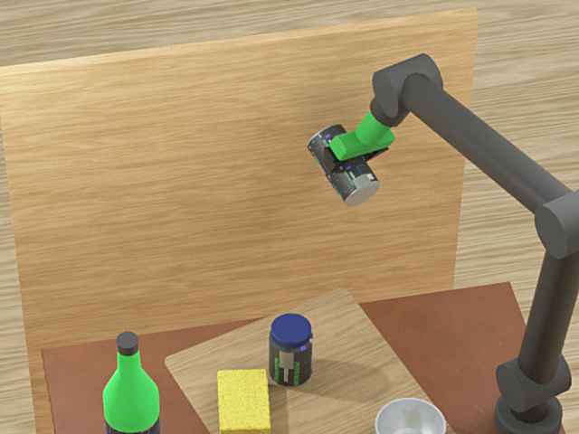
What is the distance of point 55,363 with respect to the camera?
3.36 m

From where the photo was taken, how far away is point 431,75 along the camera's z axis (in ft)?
11.02

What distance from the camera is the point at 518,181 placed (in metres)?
3.02

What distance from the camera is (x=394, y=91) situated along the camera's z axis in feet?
10.95

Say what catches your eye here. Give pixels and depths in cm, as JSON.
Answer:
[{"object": "bottle", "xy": [130, 393], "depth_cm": 303.9}]

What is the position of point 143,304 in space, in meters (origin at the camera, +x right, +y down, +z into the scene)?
(-0.249, 0.149, 3.813)

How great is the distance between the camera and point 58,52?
4836mm

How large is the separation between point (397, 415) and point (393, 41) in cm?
60.8

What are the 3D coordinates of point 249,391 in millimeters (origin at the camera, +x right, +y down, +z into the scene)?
(-59, 257, 3281)

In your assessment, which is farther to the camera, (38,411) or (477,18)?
(38,411)

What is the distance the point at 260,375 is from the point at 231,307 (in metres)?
0.57

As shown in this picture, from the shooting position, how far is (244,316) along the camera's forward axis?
388.8 cm

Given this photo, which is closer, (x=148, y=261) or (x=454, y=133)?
(x=454, y=133)

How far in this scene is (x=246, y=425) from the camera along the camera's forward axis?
323.8cm

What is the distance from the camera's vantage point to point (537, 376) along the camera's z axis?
316.2cm

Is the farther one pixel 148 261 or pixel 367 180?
pixel 148 261

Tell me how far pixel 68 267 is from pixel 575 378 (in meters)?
1.06

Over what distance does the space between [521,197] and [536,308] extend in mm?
163
